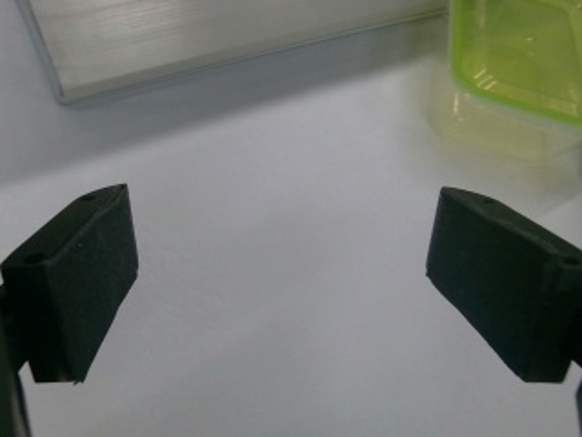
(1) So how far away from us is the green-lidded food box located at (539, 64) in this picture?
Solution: Its depth is about 260mm.
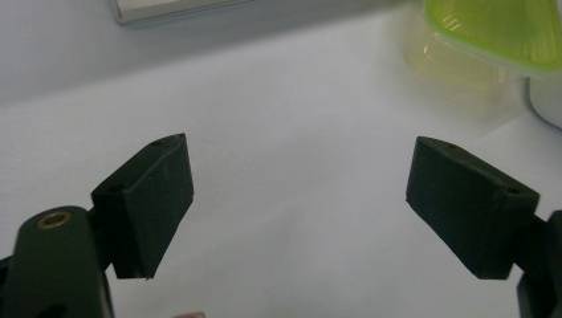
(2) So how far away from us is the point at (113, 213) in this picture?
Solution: Its depth is about 70mm.
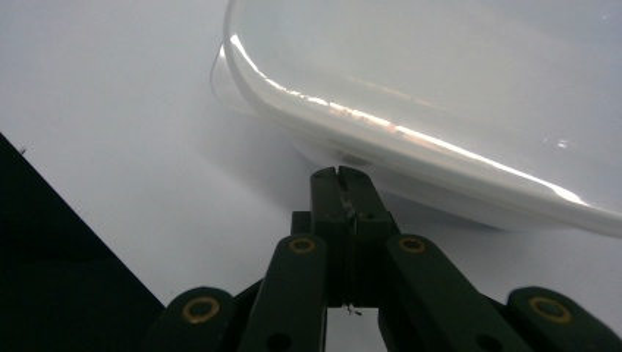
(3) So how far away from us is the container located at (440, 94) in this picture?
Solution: Its depth is about 134mm.
